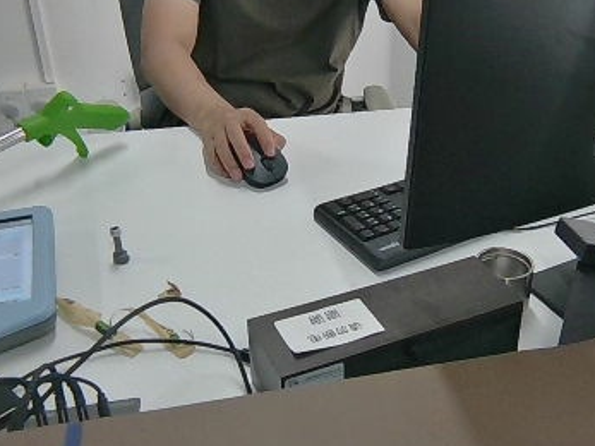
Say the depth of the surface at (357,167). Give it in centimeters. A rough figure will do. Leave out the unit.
105

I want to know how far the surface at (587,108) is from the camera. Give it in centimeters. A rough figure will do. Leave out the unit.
62

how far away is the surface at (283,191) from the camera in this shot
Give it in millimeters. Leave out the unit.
1000

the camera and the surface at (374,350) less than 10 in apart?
No

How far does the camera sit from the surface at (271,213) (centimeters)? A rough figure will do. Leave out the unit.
95

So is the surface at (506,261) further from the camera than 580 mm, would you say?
Yes

